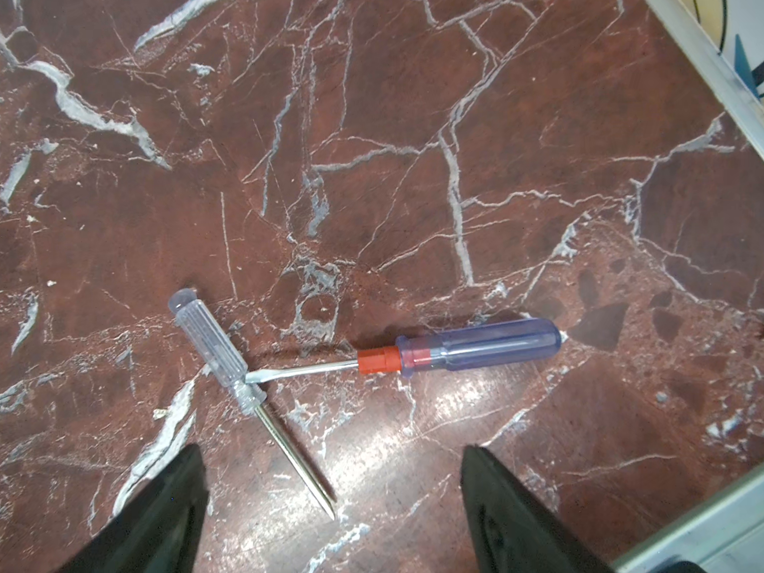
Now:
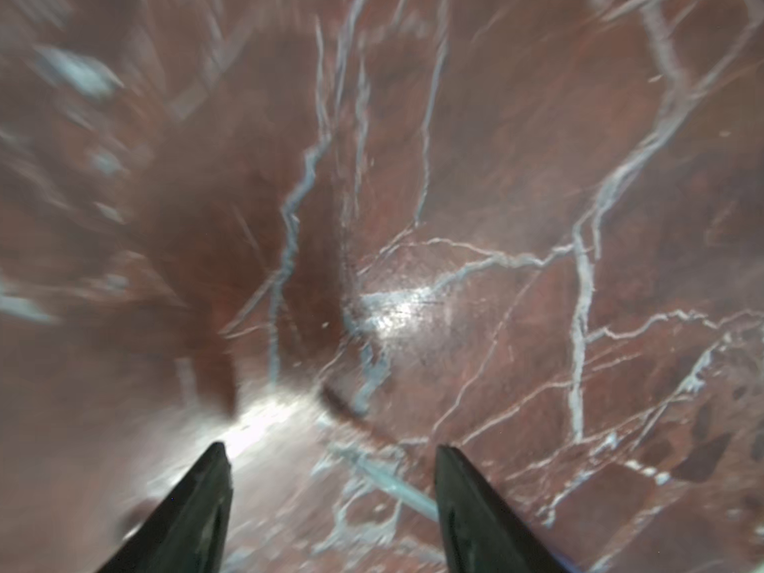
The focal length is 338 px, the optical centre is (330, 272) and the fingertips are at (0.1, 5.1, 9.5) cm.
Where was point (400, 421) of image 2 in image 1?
[336, 246]
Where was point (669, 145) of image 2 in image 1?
[493, 86]
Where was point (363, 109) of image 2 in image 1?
[313, 76]
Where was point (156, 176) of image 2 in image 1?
[221, 106]
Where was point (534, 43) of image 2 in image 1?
[398, 42]
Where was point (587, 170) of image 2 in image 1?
[440, 100]
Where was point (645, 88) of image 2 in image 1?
[470, 58]
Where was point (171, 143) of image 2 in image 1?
[229, 93]
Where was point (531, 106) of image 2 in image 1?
[401, 70]
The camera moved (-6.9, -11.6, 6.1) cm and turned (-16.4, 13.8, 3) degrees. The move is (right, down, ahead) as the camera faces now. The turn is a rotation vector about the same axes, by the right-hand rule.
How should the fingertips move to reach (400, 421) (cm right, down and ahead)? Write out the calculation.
In image 1: (336, 246)
Lens distortion: small
Corrected for the turn = (336, 246) rotated by (16.4, -13.8, -3) degrees = (246, 143)
Disparity in y = 143 - 421 = -278 px
Pixels from centre = 143 - 272 = -129 px
Depth = (focal length * move down - pixels from centre * move ahead) / disparity = (338 * (-11.6) - (-129) * 6.1) / (-278) = (-3920.8 - (-786.9)) / (-278) = -3133.9 / (-278) = 11.3 cm
Right of the camera: about 2.3 cm
Down from the camera: about 4.6 cm
From the fingertips = (right, down, depth) - fingertips = (2.3, 4.6, 11.3) - (0.1, 5.1, 9.5) = (2.2, -0.5, 1.8) cm
If I closed now, would that point be between the fingertips? no
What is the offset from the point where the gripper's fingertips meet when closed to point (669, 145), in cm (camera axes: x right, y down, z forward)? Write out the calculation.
In image 1: (493, 86)
Lens distortion: small
Corrected for the turn = (493, 86) rotated by (16.4, -13.8, -3) degrees = (413, -50)
Disparity in x = 413 - 669 = -256 px
Pixels from centre = 413 - 330 = 83 px
Depth = (focal length * move right - pixels from centre * move ahead) / disparity = (338 * (-6.9) - 83 * 6.1) / (-256) = (-2332.2 - 506.3) / (-256) = -2838.5 / (-256) = 11.1 cm
Right of the camera: about 11.2 cm
Down from the camera: about -3.9 cm
From the fingertips = (right, down, depth) - fingertips = (11.2, -3.9, 11.1) - (0.1, 5.1, 9.5) = (11.1, -9.0, 1.6) cm
If I closed now, would that point be between the fingertips? no
